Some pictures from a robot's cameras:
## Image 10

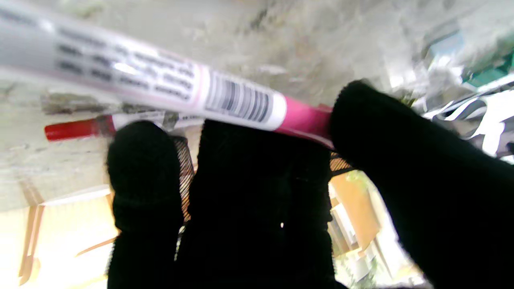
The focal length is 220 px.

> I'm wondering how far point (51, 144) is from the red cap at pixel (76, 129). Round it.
6 cm
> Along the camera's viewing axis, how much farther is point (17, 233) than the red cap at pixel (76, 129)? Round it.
27 cm
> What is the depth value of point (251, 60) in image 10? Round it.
12 cm
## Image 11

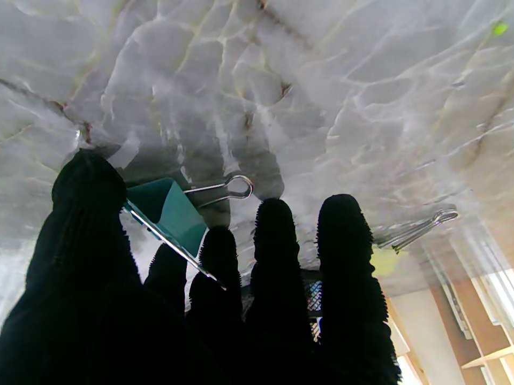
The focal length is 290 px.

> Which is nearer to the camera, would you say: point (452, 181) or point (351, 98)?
point (351, 98)
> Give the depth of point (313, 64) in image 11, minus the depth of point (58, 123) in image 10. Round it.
-3 cm
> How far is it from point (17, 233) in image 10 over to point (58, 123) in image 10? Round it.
46 cm
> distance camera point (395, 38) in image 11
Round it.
9 cm
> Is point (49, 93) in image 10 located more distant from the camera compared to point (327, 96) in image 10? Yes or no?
no
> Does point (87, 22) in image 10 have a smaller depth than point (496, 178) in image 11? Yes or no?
yes
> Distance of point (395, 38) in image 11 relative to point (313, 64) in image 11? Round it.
2 cm
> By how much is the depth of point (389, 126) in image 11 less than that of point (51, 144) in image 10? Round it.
4 cm
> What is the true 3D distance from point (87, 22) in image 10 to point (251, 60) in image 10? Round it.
7 cm
